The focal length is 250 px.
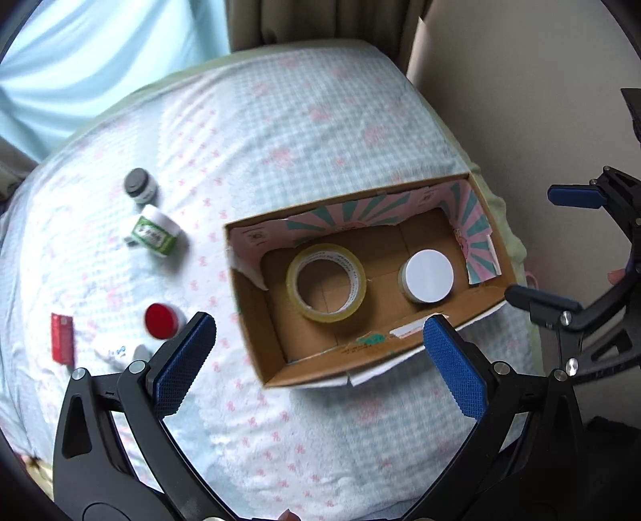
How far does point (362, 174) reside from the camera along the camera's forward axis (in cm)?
41.4

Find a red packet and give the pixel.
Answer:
(62, 338)

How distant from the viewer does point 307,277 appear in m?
0.357

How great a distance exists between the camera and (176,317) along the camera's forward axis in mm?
308

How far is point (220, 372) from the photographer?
0.317m

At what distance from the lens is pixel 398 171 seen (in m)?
0.418

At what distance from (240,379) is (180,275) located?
191 mm

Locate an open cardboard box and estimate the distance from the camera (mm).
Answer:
[257,332], 261 mm

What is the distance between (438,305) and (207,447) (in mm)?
435

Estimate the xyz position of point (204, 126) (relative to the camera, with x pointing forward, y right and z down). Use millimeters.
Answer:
(429, -241, -259)

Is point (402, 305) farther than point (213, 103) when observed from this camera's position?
No

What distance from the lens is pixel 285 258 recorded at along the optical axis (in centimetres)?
35.0

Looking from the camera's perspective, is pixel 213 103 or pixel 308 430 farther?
pixel 213 103

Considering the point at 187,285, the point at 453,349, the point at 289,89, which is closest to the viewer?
the point at 453,349

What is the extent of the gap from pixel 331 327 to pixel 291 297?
7.5cm

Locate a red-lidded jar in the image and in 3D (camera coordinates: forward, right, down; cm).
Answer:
[162, 320], at (29.2, -22.5, 10.2)

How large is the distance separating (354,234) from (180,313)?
0.970 feet

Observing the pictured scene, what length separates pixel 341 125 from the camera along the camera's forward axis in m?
0.442

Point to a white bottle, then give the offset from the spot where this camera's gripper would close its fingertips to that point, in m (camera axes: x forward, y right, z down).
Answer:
(121, 352), offset (0.175, -0.357, 0.149)

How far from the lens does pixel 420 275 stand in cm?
30.8

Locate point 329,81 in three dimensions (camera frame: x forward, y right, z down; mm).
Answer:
(473, 23, -390)

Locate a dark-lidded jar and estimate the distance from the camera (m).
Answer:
(139, 184), 0.340 m

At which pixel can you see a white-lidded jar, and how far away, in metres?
(428, 277), 0.307 metres
